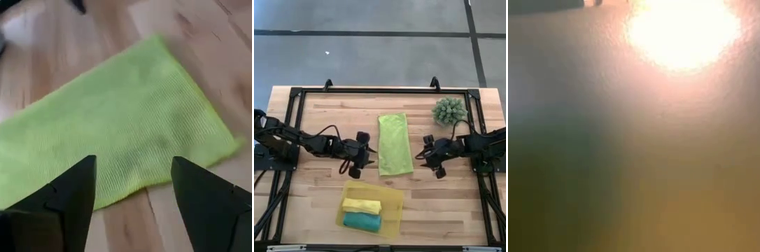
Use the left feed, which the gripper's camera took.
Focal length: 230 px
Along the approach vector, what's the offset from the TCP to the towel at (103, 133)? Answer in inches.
4.5 inches

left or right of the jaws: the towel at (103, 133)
left

